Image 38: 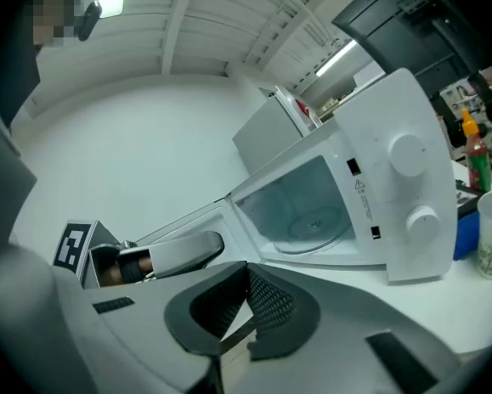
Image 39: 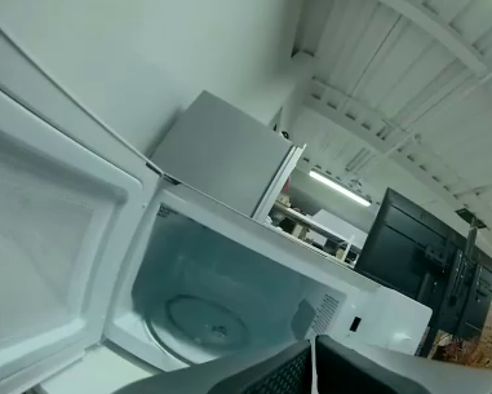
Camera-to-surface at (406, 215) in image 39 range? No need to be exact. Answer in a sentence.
The distance from the camera to the surface at (406, 215) in image 39 is 37 inches.
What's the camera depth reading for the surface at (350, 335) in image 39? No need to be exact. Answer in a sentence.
The distance between the camera and the surface at (350, 335) in image 39 comes out to 8 inches.
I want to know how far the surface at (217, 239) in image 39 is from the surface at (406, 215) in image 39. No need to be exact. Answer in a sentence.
The actual distance between the surface at (217, 239) in image 39 and the surface at (406, 215) in image 39 is close to 45 inches.
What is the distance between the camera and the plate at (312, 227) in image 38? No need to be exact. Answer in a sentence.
Seen from the camera, the plate at (312, 227) in image 38 lies at a depth of 14 inches.
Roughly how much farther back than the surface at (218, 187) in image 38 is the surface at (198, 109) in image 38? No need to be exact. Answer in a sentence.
Measured from the camera, the surface at (198, 109) in image 38 sits behind the surface at (218, 187) in image 38 by 6 inches.
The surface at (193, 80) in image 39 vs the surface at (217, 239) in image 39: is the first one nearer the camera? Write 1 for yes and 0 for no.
0
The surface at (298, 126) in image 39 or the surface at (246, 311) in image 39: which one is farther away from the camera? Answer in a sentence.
From the camera's viewpoint, the farther of the surface at (298, 126) in image 39 and the surface at (246, 311) in image 39 is the surface at (298, 126) in image 39.
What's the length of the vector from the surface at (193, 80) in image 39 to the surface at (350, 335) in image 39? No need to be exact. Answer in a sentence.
The real-world distance between the surface at (193, 80) in image 39 and the surface at (350, 335) in image 39 is approximately 46 inches.
